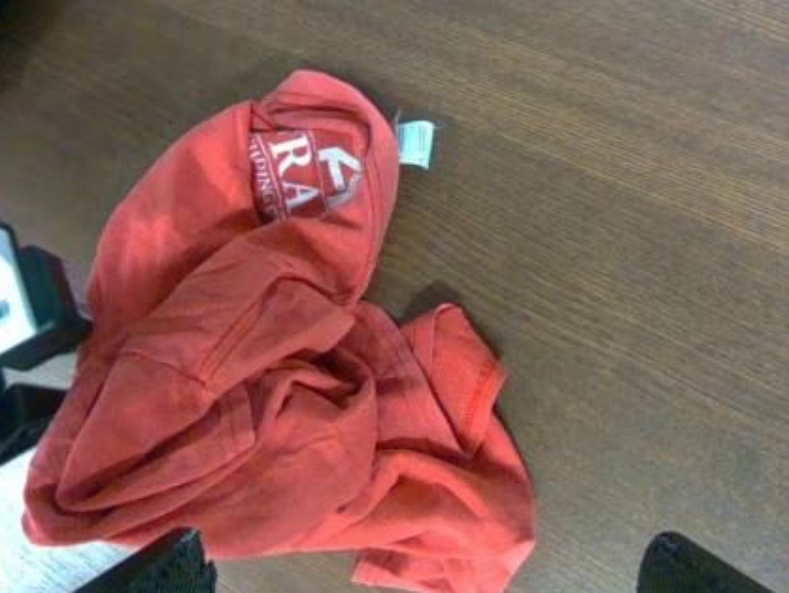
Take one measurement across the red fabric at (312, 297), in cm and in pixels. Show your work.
Actual size: about 27.6 cm
Edges: (273, 553), (346, 86)
Size in the image = sqrt((346 - 273)^2 + (553 - 86)^2) = 473 px
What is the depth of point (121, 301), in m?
0.349
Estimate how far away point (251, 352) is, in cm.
30.9
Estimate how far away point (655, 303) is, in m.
0.355
